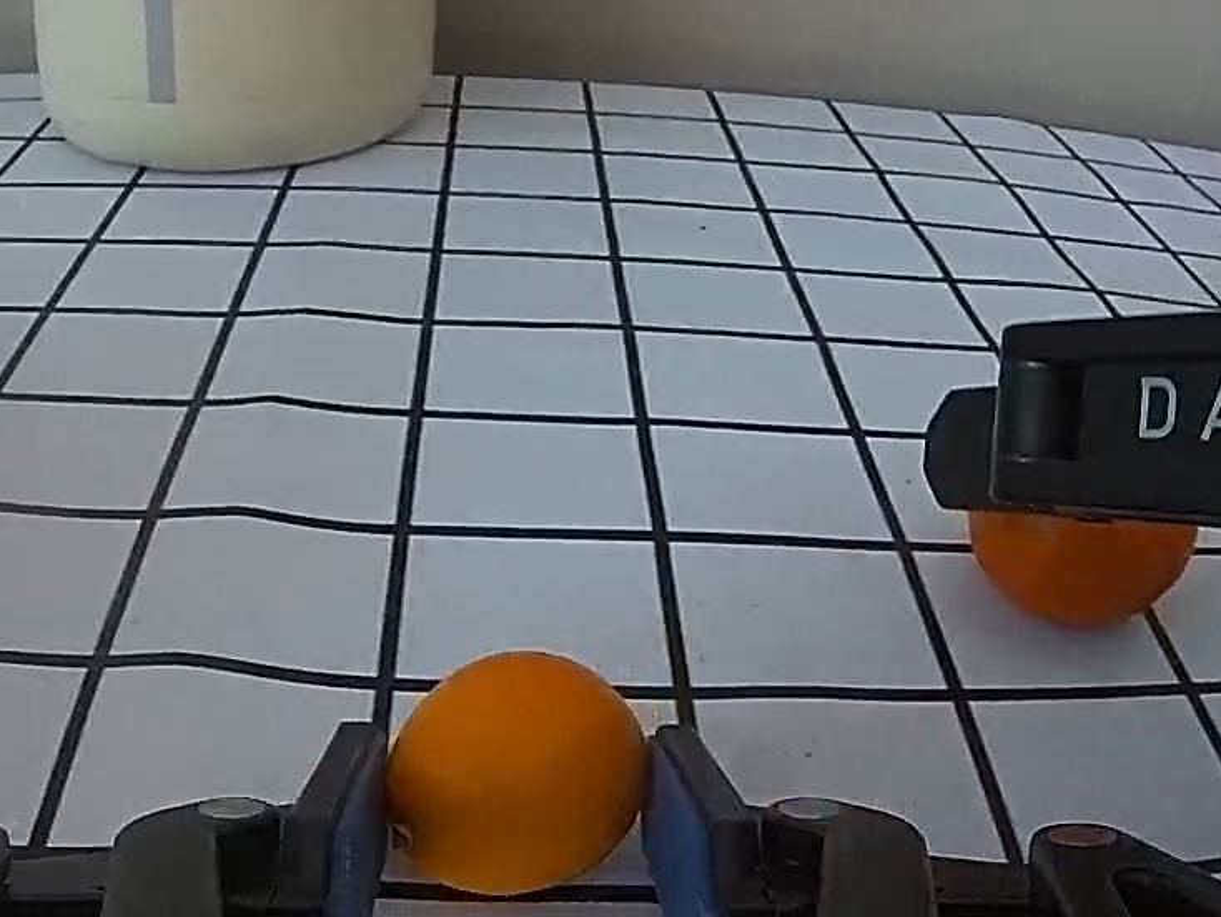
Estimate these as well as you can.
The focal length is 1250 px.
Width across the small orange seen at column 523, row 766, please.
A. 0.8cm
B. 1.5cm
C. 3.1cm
C.
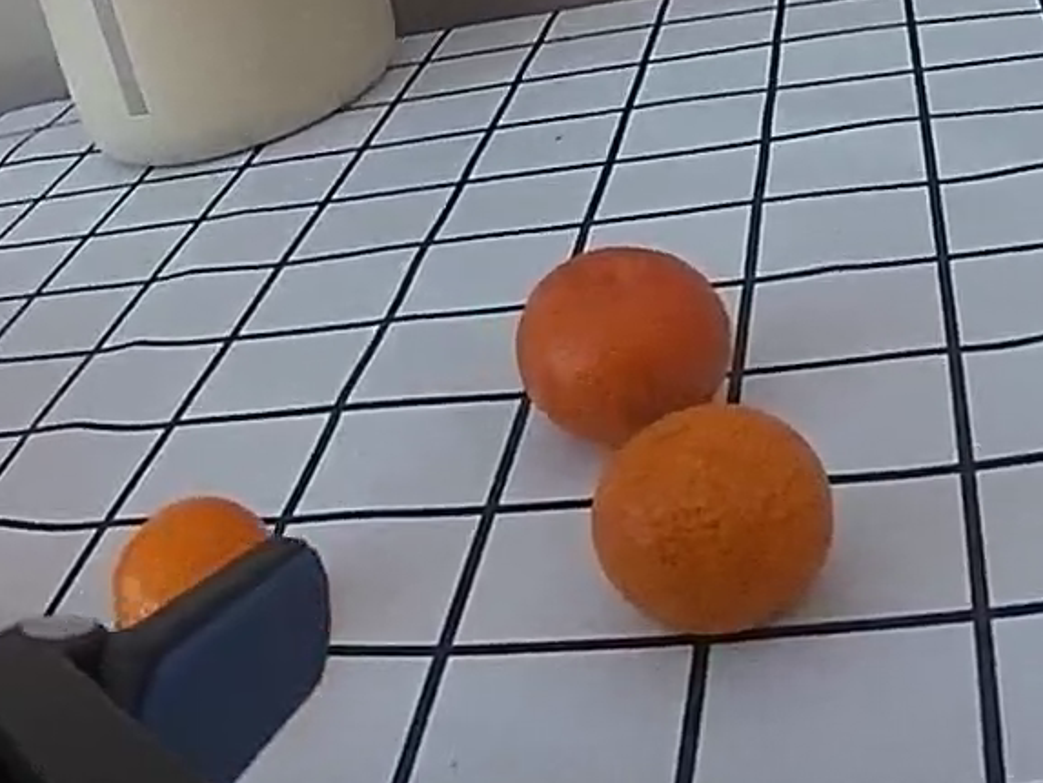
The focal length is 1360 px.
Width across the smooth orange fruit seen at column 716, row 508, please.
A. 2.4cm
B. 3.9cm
B.
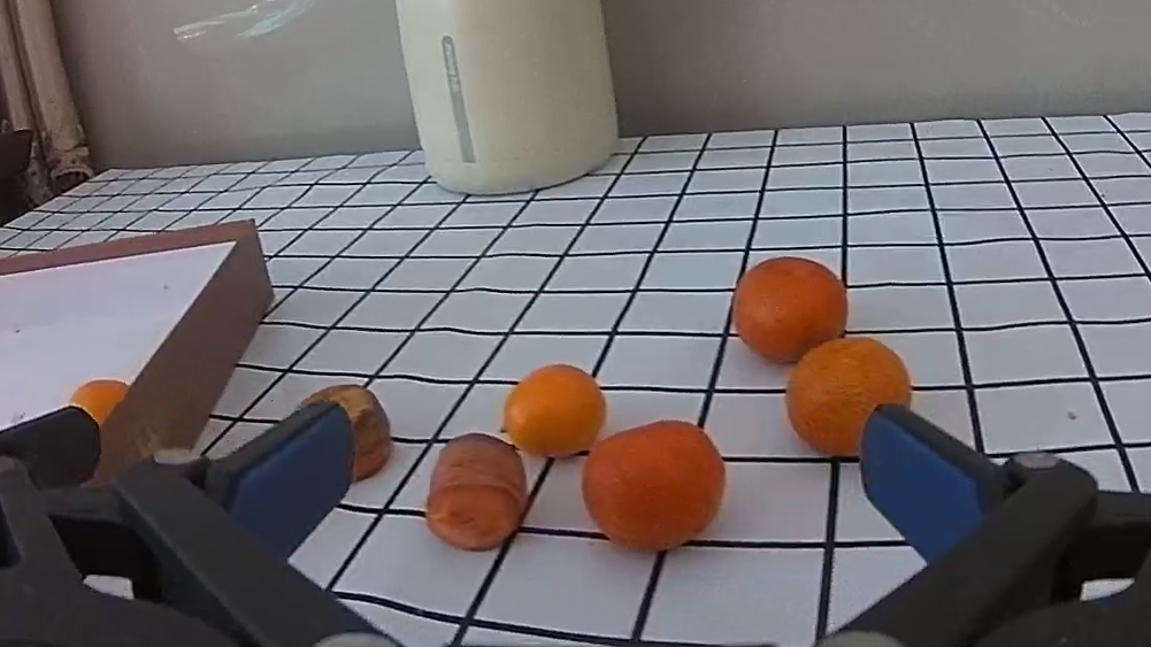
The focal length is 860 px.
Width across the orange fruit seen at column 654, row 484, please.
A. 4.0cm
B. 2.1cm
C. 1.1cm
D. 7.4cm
A.
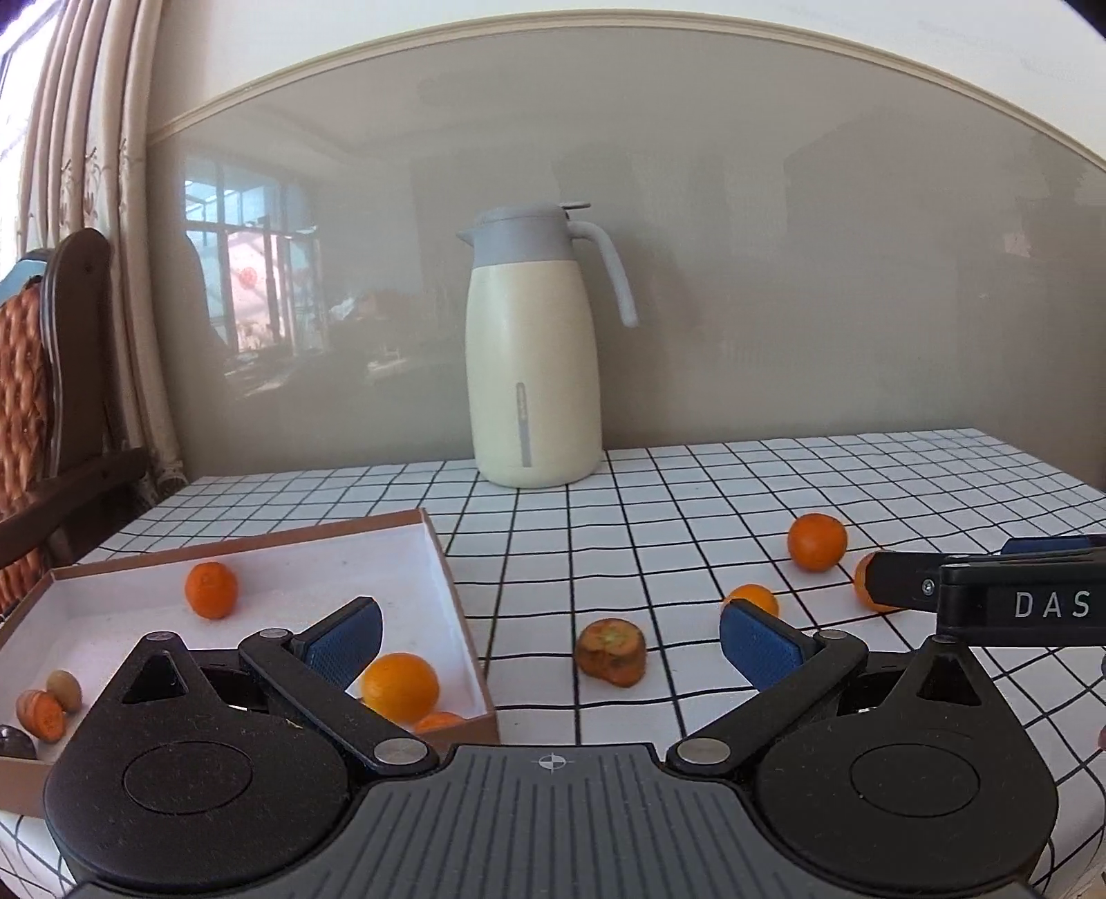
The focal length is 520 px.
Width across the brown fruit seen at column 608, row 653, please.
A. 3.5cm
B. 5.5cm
A.
